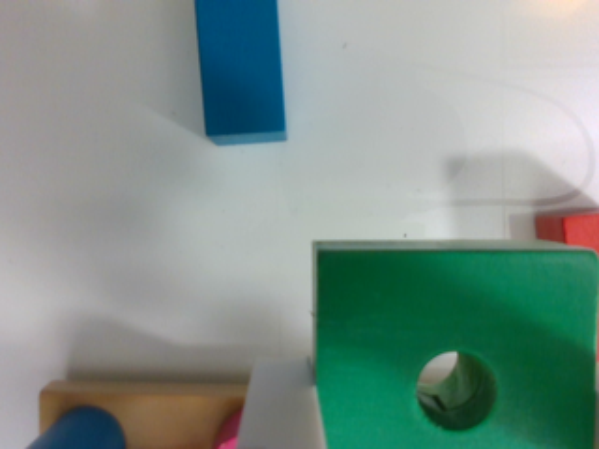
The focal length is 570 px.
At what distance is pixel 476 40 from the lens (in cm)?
22.8

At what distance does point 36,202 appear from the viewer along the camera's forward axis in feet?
0.768

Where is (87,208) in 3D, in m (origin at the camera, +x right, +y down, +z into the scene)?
(-0.087, -0.006, 0.234)

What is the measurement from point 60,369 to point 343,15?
18.2cm

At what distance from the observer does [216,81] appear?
20.3 cm

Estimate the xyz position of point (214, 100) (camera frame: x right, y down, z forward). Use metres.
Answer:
(-0.031, -0.044, 0.203)

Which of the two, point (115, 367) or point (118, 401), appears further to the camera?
point (115, 367)

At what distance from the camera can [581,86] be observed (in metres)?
0.227

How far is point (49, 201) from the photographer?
0.234 metres

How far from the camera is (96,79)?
23.2 cm

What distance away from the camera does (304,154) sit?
0.231 m

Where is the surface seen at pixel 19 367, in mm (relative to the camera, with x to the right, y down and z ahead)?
(-115, 59, 236)

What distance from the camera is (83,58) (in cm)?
23.2

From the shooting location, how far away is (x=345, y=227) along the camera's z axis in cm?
23.1

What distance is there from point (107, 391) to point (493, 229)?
16.1 centimetres

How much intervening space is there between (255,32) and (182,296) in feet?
0.350

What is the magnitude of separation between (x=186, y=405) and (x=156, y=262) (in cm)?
5.7

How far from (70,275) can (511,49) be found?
7.80 inches

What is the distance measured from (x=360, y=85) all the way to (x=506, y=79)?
5.7 centimetres
